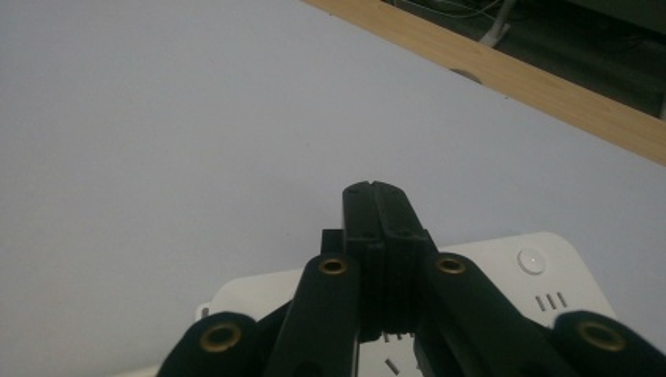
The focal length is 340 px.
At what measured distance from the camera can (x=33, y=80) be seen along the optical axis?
280mm

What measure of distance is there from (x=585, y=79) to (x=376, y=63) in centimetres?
151.6

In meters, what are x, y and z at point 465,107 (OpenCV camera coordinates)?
(0.117, -0.071, 0.298)

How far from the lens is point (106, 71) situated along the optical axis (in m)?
0.293

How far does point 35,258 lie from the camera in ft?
0.652

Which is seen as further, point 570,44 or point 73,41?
point 570,44

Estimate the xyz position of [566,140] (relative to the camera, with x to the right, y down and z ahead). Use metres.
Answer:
(0.197, -0.040, 0.286)

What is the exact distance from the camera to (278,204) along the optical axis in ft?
0.761

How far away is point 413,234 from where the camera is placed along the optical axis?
2.96 inches

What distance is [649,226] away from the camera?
24.7 cm

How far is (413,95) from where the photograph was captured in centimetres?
30.3

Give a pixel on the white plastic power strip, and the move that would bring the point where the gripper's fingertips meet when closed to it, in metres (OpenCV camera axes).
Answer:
(503, 275), offset (0.082, 0.040, 0.069)

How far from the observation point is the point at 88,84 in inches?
11.11

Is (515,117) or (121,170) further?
(515,117)

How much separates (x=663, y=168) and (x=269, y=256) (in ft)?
1.053

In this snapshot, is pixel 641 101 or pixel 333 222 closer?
pixel 333 222

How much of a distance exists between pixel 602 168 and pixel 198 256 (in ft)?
1.017

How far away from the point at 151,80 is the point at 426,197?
0.247 meters
